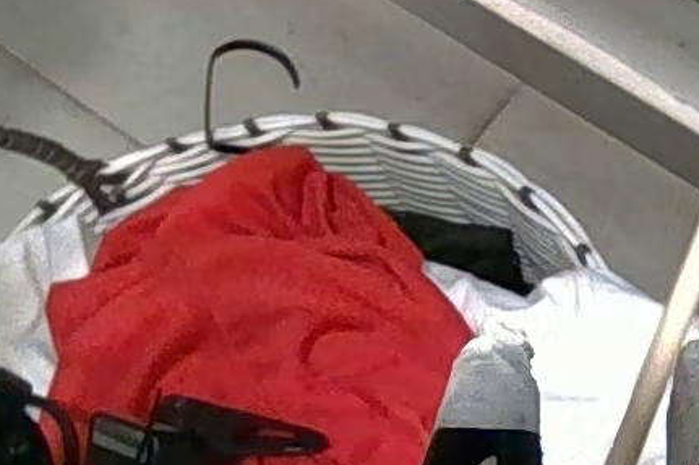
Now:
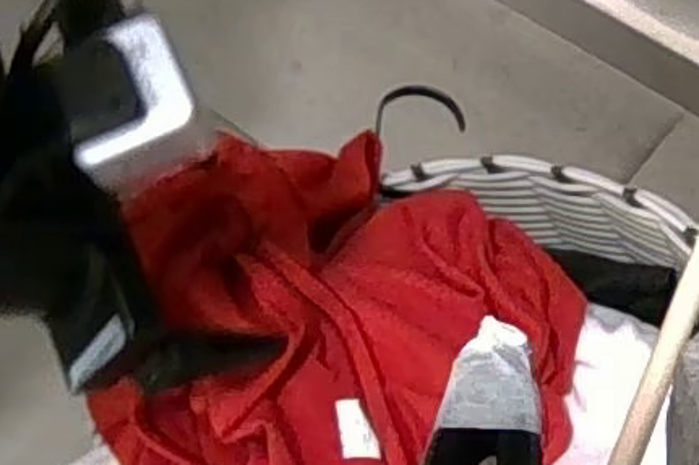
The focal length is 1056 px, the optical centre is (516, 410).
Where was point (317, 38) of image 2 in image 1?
out of view
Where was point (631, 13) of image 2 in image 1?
out of view
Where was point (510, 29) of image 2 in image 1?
out of view
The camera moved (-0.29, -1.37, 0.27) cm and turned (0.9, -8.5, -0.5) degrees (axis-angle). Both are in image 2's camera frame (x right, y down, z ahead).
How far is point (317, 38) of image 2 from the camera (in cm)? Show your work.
Same point in image 1: out of view, so can't triangulate
Depth by eye ≈ 108.4 cm
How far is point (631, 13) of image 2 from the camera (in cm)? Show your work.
Same point in image 1: out of view, so can't triangulate
Depth by eye ≈ 93.2 cm
